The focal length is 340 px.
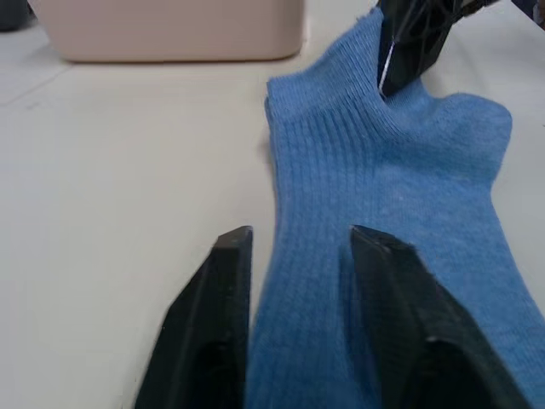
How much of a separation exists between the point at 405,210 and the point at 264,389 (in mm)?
77

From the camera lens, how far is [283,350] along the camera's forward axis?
8.6 centimetres

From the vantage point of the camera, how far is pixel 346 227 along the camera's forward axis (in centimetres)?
11.6

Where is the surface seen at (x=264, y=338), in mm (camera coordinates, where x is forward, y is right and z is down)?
(88, -1, 35)

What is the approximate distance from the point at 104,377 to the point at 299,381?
0.182 feet

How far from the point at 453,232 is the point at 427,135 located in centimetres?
3.9

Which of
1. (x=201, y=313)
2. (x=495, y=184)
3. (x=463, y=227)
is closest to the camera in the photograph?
(x=201, y=313)

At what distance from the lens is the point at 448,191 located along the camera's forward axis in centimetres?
12.7

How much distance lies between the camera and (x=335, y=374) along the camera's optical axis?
0.081m

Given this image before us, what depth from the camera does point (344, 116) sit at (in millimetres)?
131

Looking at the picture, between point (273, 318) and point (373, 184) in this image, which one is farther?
point (373, 184)

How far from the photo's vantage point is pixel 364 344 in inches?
3.41

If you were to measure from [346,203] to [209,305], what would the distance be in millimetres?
73

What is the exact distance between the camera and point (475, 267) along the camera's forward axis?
10.5 centimetres

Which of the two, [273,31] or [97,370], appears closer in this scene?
[97,370]

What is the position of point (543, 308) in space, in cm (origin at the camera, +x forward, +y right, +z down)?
(10.1, 8.4, 3.2)

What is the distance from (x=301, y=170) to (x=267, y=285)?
51 millimetres

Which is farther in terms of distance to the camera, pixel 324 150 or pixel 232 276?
pixel 324 150

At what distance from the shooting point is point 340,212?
0.397 ft

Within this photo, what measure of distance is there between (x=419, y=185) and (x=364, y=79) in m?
0.045

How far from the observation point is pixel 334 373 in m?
0.081

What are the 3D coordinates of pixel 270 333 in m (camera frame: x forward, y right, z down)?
(0.089, 0.000, 0.034)

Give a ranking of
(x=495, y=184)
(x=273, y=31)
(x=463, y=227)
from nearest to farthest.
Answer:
(x=463, y=227) < (x=495, y=184) < (x=273, y=31)
